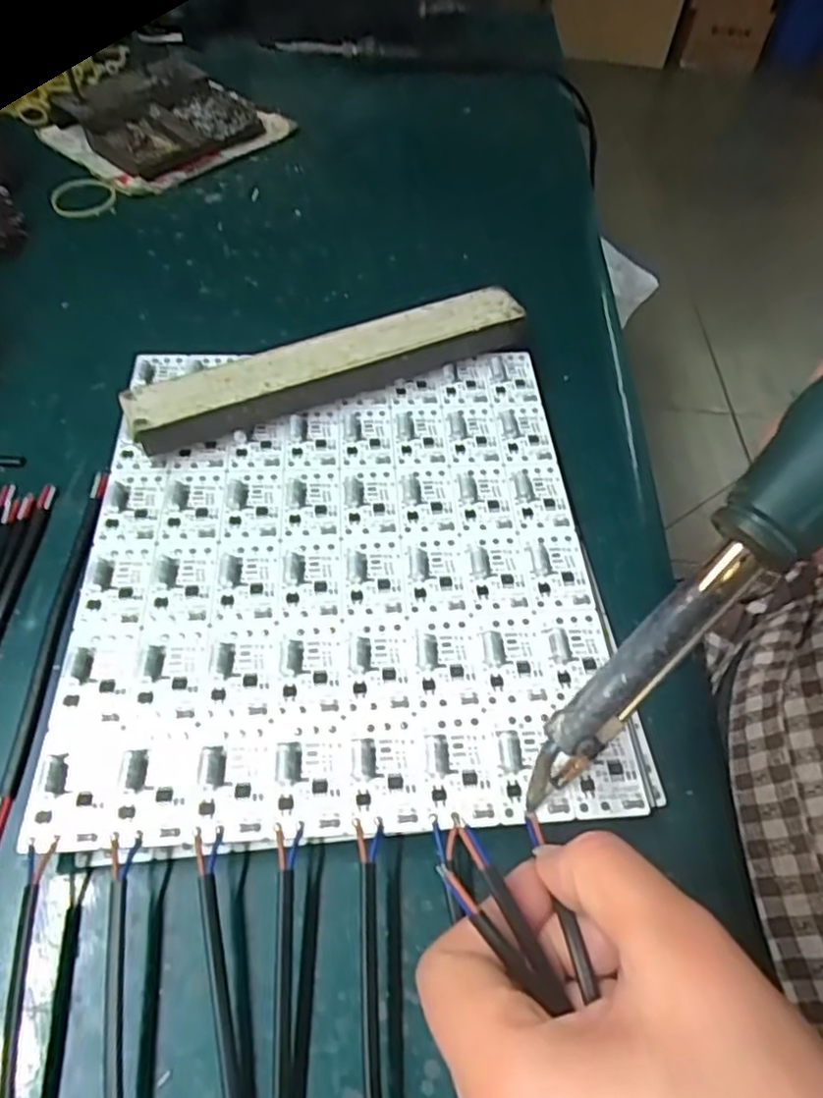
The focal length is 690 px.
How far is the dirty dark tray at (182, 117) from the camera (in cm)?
52.0
